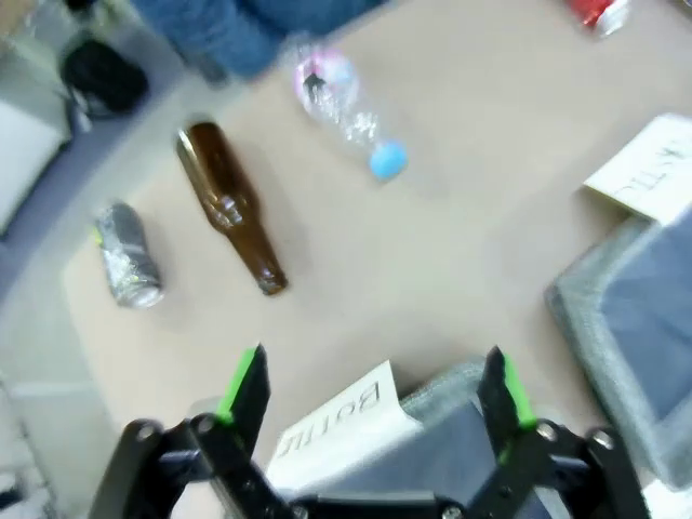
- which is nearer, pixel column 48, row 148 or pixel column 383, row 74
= pixel column 383, row 74
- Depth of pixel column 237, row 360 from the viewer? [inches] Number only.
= 15.0
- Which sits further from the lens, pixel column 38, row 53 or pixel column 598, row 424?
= pixel column 38, row 53
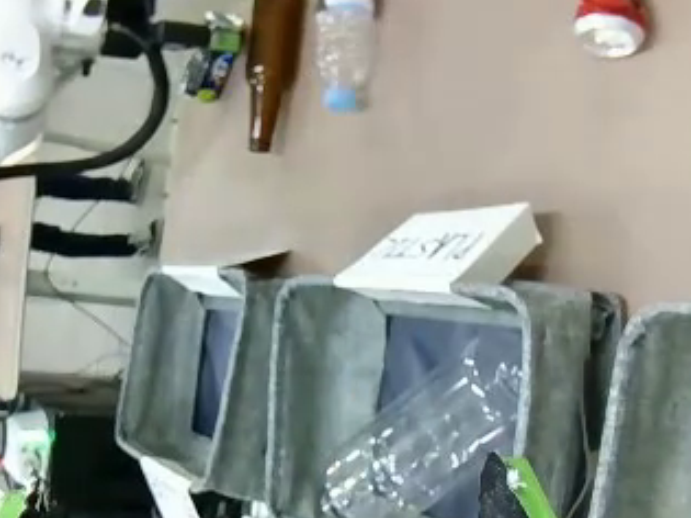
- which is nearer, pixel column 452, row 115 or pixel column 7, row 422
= pixel column 452, row 115
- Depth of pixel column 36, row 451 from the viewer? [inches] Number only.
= 70.9
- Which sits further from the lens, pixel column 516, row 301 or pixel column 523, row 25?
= pixel column 523, row 25
